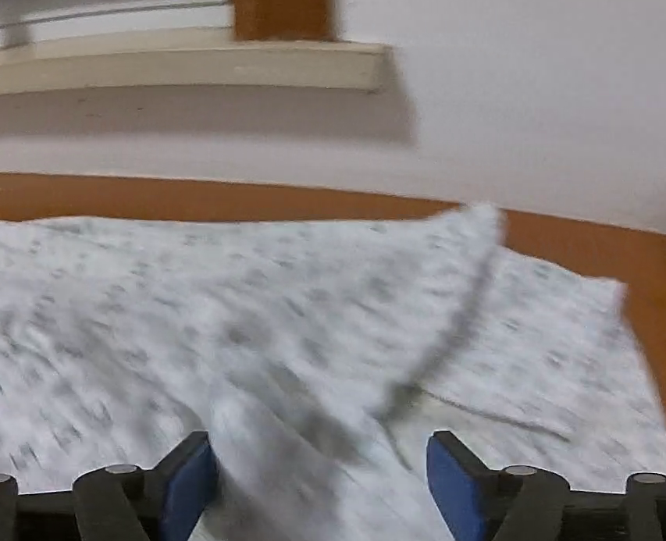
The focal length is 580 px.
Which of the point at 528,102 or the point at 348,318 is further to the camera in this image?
the point at 528,102

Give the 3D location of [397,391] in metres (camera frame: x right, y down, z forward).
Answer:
(0.025, 0.047, 0.228)

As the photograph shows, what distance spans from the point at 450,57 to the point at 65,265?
286 mm

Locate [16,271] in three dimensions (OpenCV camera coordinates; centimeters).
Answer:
(-19.0, -0.2, 31.9)

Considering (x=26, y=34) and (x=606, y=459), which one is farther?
(x=26, y=34)

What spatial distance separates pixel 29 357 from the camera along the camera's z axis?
0.225 meters

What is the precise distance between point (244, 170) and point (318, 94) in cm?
8.7

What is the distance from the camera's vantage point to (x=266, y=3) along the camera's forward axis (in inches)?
15.06

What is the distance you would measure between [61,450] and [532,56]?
369 mm

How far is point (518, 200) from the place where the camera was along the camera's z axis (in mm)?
429

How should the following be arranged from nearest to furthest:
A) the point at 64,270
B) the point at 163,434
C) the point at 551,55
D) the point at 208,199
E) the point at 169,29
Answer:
the point at 163,434 < the point at 64,270 < the point at 551,55 < the point at 208,199 < the point at 169,29

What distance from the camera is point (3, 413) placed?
0.652ft

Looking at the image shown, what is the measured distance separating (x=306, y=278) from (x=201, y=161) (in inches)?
8.11

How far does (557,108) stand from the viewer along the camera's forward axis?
0.390 meters

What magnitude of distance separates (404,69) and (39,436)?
33.0 cm

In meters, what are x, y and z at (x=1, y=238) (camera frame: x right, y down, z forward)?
(-0.220, -0.025, 0.348)

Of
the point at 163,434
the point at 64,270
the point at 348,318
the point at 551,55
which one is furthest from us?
the point at 551,55

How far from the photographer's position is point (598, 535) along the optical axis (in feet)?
0.265

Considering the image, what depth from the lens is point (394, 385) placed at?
22.9cm

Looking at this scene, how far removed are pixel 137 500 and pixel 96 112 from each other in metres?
0.439

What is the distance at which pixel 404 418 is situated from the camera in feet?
0.706

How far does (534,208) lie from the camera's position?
16.87 inches
